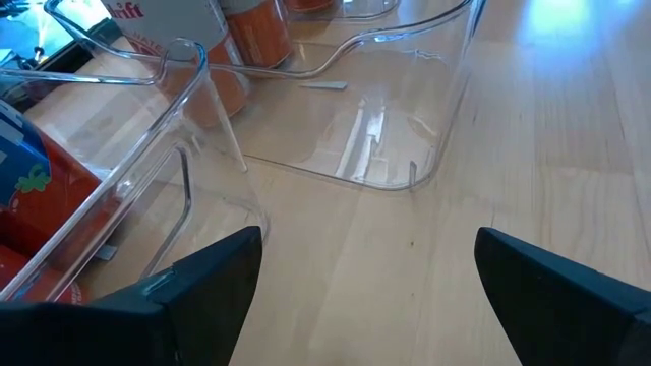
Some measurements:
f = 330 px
Operator: Nearer to camera: the surface at x=83, y=98, or the surface at x=359, y=329? Answer in JSON.
Robot: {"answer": "surface at x=359, y=329"}
Operator: Along the optical axis, what's the offset from the surface at x=623, y=246 to the surface at x=457, y=156, in cm? Answer in JSON.
Robot: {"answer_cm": 5.1}
Operator: Can you tell how far the surface at x=337, y=329 is from the camera, in cm? Answer in JSON.
Robot: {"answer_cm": 15.4}
